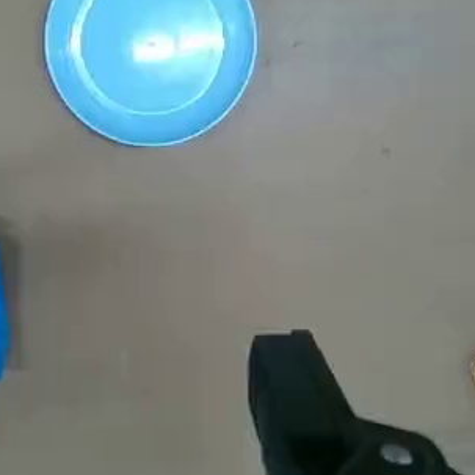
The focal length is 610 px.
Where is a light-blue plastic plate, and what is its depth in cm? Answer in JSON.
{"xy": [149, 36], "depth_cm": 58.2}
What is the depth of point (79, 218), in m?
0.61
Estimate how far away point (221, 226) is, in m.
0.61
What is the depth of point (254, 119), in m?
0.60
